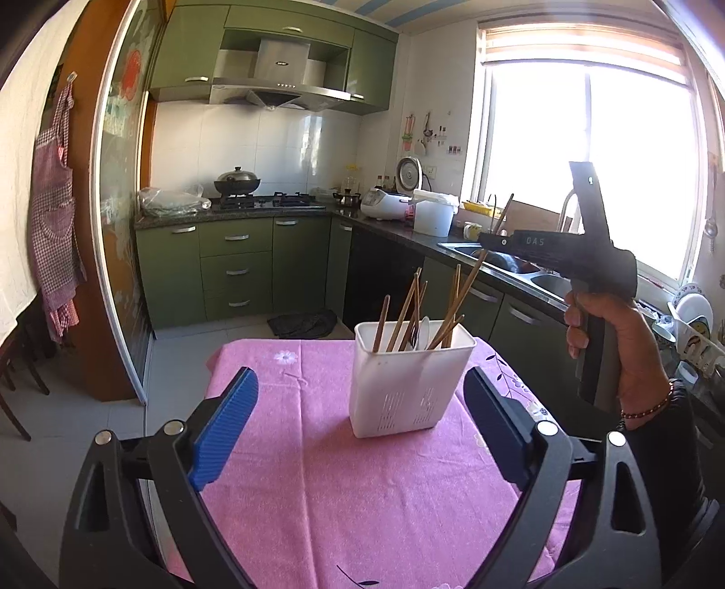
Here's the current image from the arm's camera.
From where the picture was taken, the spot at (178, 401) is about 1.1 m away.
Between the spot at (425, 479) and the spot at (243, 198), the one that lies farther from the camera is the spot at (243, 198).
The range from the camera to the spot at (233, 298) is 1.7 m.
The distance separating the spot at (425, 479) and the spot at (497, 173) is roughly 1.7 m.
By my estimate, the spot at (244, 76) is 1.4 m from the camera.
